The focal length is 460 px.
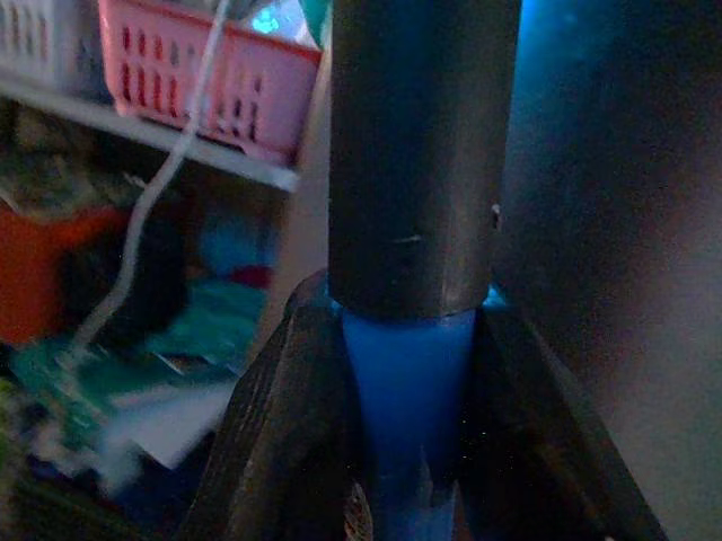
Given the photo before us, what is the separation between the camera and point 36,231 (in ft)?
1.763

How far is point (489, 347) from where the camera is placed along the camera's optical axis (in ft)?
0.215

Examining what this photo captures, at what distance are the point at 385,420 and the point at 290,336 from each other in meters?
0.019

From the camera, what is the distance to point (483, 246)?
6.3 cm

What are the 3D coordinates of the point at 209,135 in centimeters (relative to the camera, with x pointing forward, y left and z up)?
(49.4, 16.7, 14.3)

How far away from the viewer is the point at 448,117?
56mm

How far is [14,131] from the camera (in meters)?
0.879

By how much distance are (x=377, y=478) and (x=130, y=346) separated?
638 millimetres

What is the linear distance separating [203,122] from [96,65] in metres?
0.188

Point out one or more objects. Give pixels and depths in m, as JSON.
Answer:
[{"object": "broom handle", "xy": [412, 170], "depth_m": 0.057}]

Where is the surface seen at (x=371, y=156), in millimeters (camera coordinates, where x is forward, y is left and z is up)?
(58, -1, 14)

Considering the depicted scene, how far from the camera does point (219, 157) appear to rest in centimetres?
49.3

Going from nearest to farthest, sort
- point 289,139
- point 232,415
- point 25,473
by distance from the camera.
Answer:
point 232,415, point 289,139, point 25,473

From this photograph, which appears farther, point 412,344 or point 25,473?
point 25,473

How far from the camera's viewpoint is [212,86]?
0.476 meters

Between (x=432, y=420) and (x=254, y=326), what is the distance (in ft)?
2.077

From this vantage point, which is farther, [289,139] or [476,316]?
[289,139]

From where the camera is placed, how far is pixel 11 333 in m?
0.600
